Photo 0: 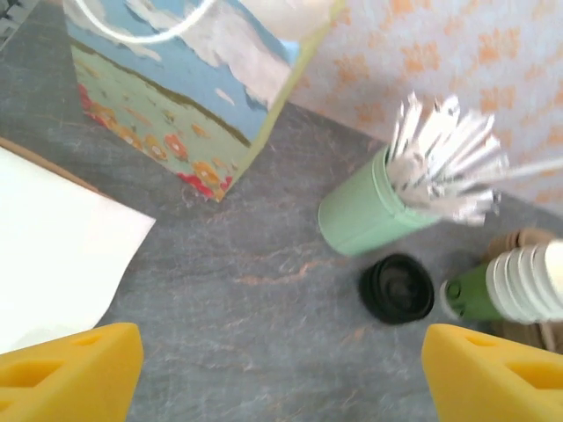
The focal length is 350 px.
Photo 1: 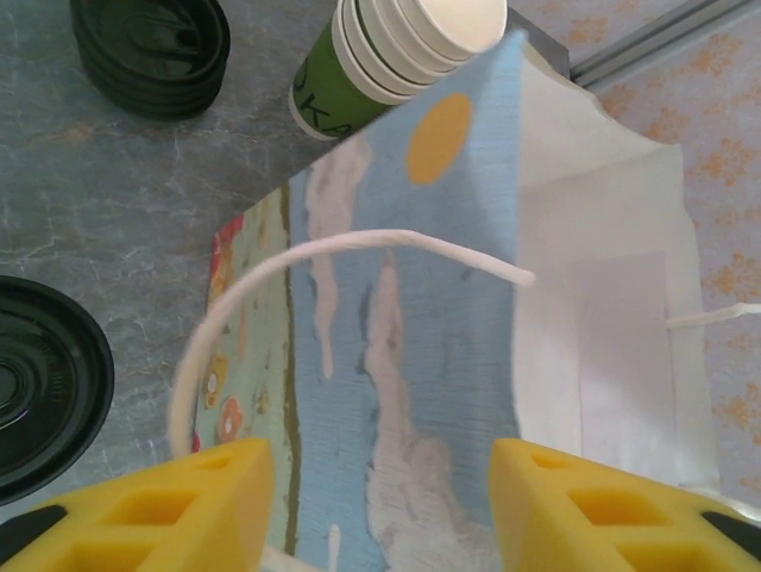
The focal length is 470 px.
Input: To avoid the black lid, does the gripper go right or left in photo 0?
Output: left
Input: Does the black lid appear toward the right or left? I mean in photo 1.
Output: left
